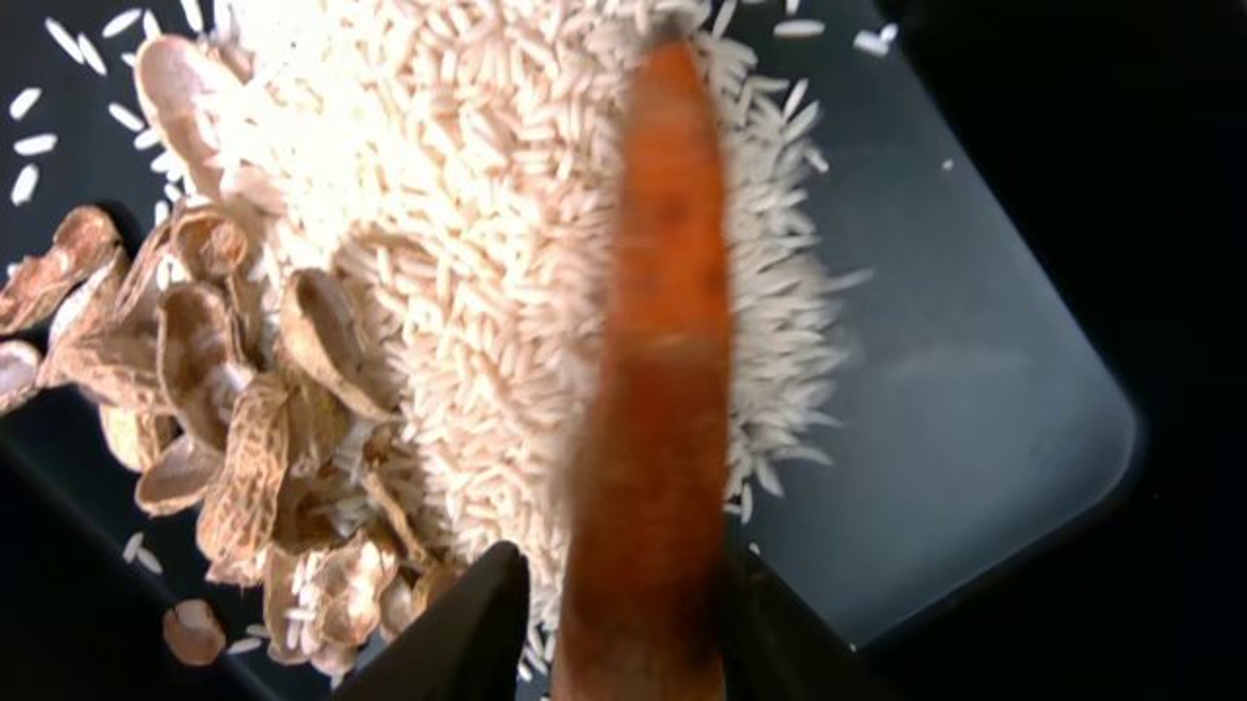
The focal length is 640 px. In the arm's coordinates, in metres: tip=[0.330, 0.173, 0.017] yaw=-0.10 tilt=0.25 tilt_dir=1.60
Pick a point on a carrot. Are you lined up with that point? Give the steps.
Carrot: pixel (638, 653)
Where the gripper would land: (618, 575)
Offset right in the picture ≈ 0.003 m
Offset up in the picture ≈ -0.003 m
Picture right, in the arm's axes = (cos(yaw), sin(yaw)) = (cos(-0.10), sin(-0.10)) = (0.995, -0.100)
Picture up, in the arm's axes = (-sin(yaw), cos(yaw)) = (0.100, 0.995)
Move = offset right × picture right + offset up × picture up = 0.003 × (0.995, -0.100) + (-0.003) × (0.100, 0.995) = (0.003, -0.003) m
Goal = tip + move = (0.330, 0.173) + (0.003, -0.003) = (0.333, 0.170) m
Distance to move = √(0.003² + (-0.003)²) = 0.004 m
Lined up (within 0.02 m)? 0.004 < 0.02, so yes
